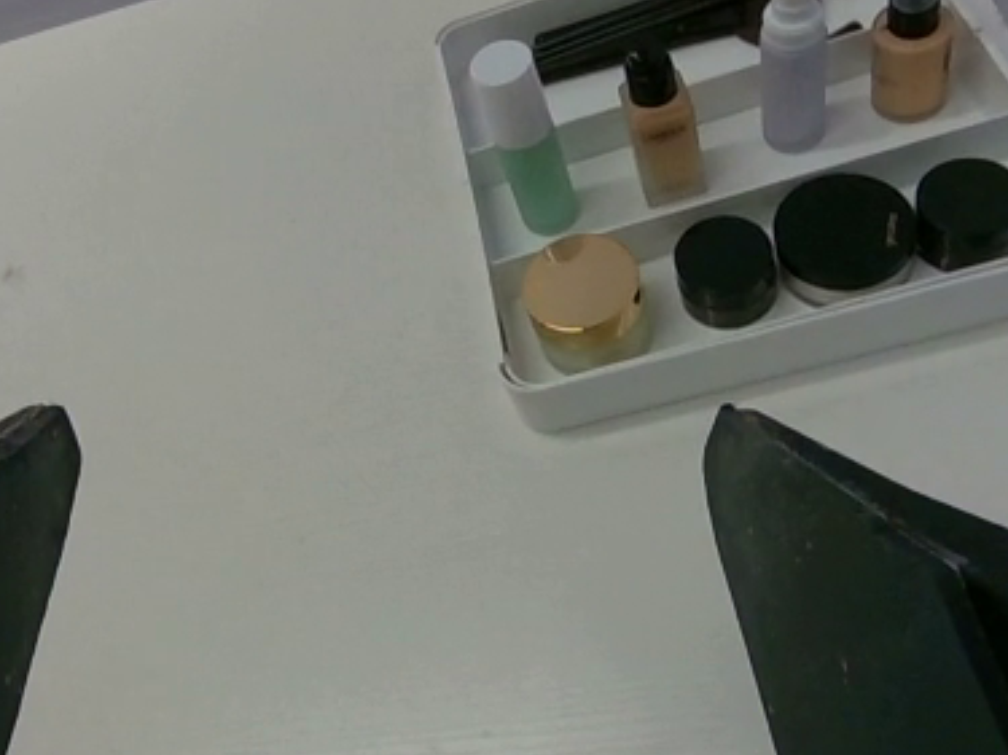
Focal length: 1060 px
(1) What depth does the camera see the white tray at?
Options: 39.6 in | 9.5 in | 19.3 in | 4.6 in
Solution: 19.3 in
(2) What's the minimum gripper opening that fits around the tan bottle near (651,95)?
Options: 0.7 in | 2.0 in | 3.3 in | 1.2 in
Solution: 1.2 in
